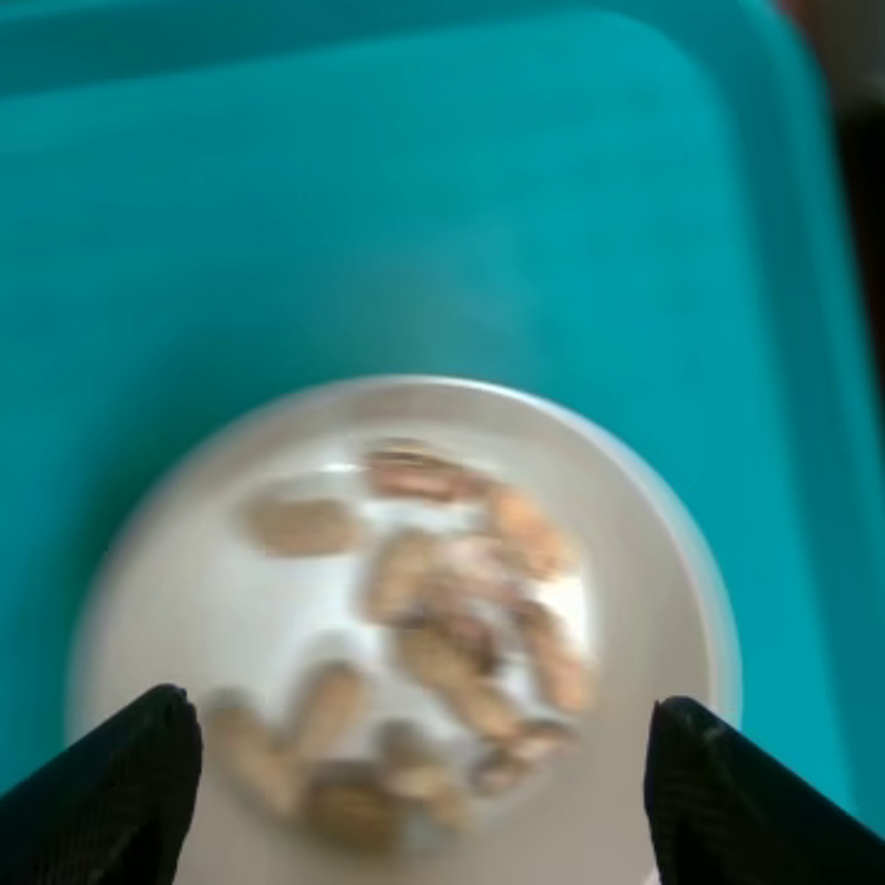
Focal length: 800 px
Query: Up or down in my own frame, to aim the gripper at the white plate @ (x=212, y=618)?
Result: down
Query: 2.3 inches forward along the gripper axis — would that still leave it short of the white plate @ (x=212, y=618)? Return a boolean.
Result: true
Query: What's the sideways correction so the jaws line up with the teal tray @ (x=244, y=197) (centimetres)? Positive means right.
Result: -4.2
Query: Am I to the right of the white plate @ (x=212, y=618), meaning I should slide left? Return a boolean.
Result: true
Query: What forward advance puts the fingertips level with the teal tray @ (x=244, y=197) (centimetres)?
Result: 12.5
